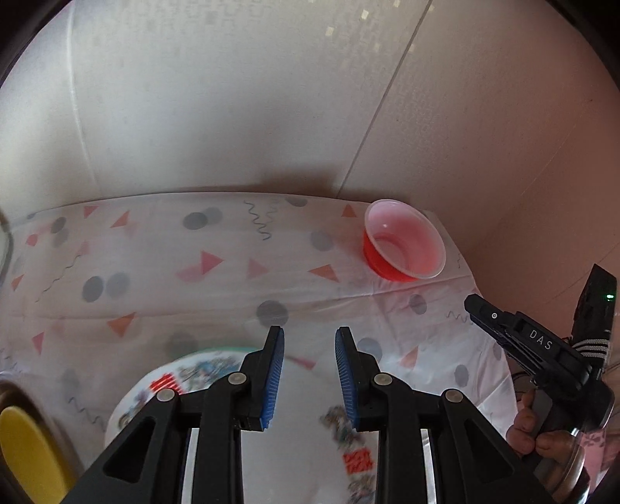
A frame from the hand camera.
What's the z-distance of the table near x=232, y=279 from the camera? (in millimetres)
Answer: 231 millimeters.
The white patterned plate near x=310, y=445: less than 90 millimeters from camera?
Answer: No.
So how far away from us is point x=397, y=146 in this picture? (in millimetres)
Answer: 329 millimeters.
How far off is point x=436, y=263 from whoever took this picture? (in millimetres)
Answer: 260 millimeters.
